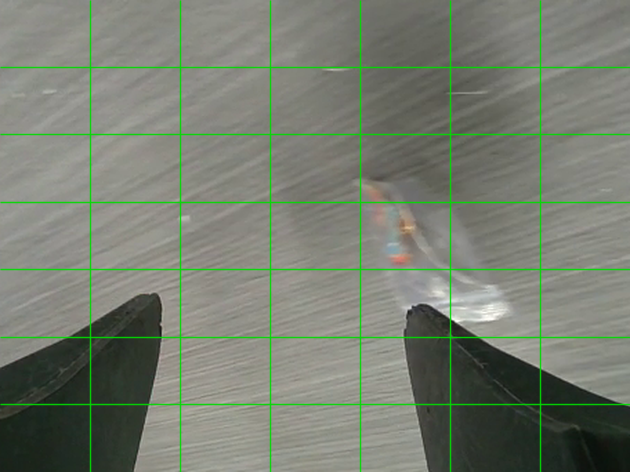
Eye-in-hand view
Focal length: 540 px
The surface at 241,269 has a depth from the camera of 0.240 metres.
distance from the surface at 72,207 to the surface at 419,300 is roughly 0.177 metres
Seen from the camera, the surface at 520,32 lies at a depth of 0.176 metres.
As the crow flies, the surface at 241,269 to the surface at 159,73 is 0.092 metres.
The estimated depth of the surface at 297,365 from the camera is 0.243 metres.
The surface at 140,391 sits 0.129 metres from the camera.
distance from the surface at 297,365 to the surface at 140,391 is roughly 0.121 metres
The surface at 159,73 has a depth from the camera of 0.230 metres.
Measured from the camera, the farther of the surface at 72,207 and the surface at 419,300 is the surface at 72,207.
